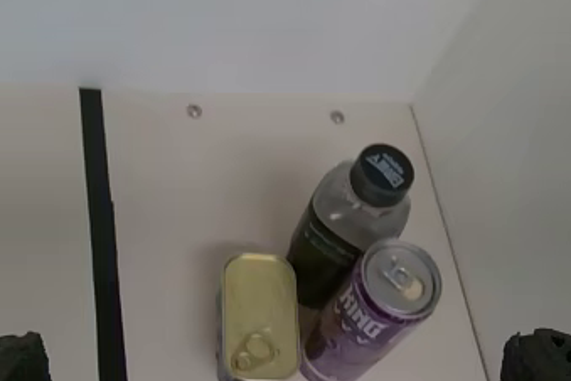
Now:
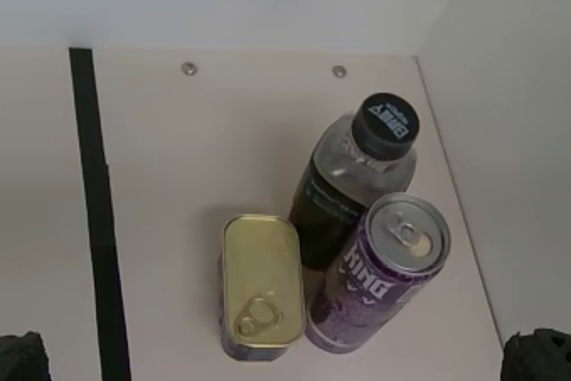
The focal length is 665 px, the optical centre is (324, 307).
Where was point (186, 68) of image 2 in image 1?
[191, 110]
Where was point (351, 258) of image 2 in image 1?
[346, 299]
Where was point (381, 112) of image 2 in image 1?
[378, 161]
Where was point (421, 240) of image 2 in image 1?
[414, 284]
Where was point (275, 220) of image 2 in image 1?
[273, 259]
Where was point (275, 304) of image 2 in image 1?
[271, 340]
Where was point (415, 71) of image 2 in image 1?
[410, 119]
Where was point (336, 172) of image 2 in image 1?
[333, 216]
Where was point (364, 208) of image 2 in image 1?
[360, 251]
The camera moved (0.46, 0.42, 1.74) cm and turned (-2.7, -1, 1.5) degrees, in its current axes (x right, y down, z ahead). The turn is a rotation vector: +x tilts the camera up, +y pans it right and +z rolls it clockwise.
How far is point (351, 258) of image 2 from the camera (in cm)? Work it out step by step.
In image 1: (346, 299)
Lens distortion: small
With the camera's turn undone = (346, 299) rotated by (2.7, 1, -1.5) degrees = (357, 267)
Shift in y = 267 - 258 = 9 px, too small to triangulate
Depth by eye ≈ 40.8 cm
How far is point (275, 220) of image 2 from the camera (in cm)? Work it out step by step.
In image 1: (273, 259)
Lens distortion: small
With the camera's turn undone = (273, 259) rotated by (2.7, 1, -1.5) degrees = (283, 229)
Shift in y = 229 - 220 = 9 px, too small to triangulate
Depth by eye ≈ 48.8 cm
